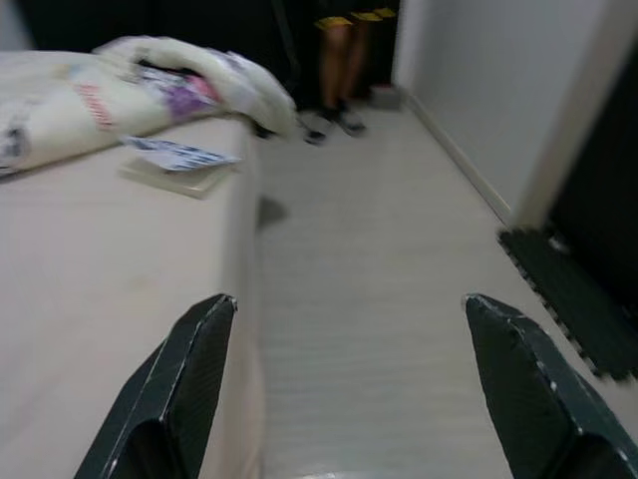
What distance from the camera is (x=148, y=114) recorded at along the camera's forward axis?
0.92m

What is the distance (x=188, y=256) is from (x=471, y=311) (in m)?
0.60

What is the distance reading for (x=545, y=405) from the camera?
0.239ft

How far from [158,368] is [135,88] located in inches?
39.58

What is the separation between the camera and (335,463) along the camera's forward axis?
2.780ft

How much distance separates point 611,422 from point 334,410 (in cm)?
94.2

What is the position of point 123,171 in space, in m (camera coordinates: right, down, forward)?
(-0.407, -0.139, 0.830)

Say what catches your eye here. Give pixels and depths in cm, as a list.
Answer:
- booklet (179, 159): 81.3 cm

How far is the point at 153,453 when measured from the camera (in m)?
0.07

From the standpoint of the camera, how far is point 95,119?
86.2cm

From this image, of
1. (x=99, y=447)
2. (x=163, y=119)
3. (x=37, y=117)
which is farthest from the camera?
(x=163, y=119)

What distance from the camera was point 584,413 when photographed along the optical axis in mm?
67

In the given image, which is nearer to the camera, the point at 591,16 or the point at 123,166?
the point at 123,166

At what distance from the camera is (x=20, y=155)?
0.78 meters

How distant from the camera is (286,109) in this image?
1.14 metres

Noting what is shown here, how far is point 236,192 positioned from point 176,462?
78.8 cm

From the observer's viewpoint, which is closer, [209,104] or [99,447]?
[99,447]

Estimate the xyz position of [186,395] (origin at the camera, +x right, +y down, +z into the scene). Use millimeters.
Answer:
(-25, 29, 75)
